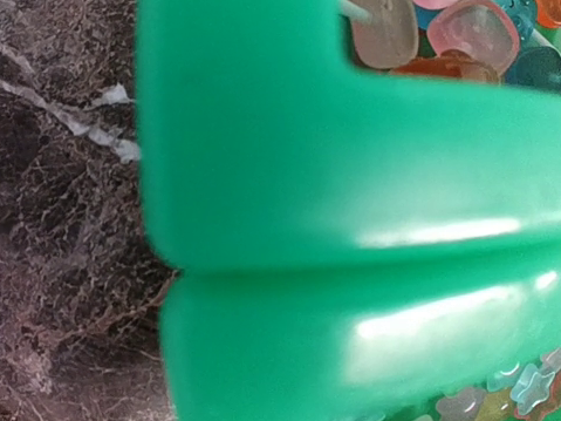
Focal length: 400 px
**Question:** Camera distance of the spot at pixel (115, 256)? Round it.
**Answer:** 12 cm

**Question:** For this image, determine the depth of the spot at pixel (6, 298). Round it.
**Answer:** 11 cm

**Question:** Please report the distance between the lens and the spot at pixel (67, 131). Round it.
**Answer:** 11 cm

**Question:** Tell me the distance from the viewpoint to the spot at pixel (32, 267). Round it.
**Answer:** 11 cm

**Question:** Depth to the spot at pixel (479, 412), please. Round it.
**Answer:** 13 cm

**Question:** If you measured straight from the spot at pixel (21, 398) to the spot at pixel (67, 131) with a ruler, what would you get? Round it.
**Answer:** 10 cm

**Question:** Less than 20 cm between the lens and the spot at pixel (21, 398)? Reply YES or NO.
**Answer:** YES

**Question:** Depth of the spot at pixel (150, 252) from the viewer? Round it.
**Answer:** 13 cm

